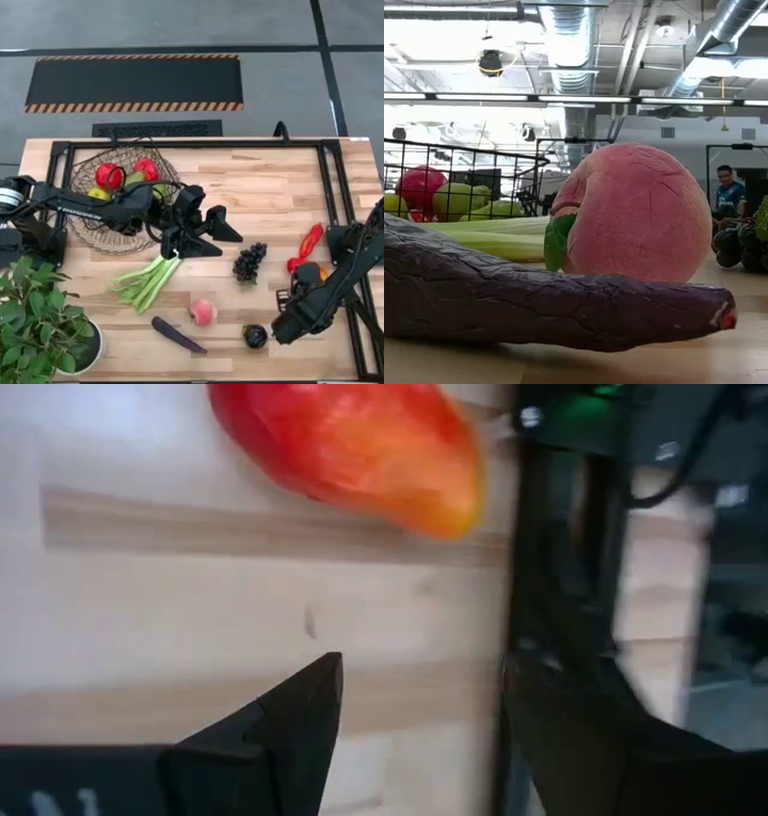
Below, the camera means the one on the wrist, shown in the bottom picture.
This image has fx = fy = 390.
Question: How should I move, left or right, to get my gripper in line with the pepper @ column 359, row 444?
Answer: Left.

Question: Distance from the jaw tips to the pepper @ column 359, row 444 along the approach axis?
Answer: 6.1 centimeters.

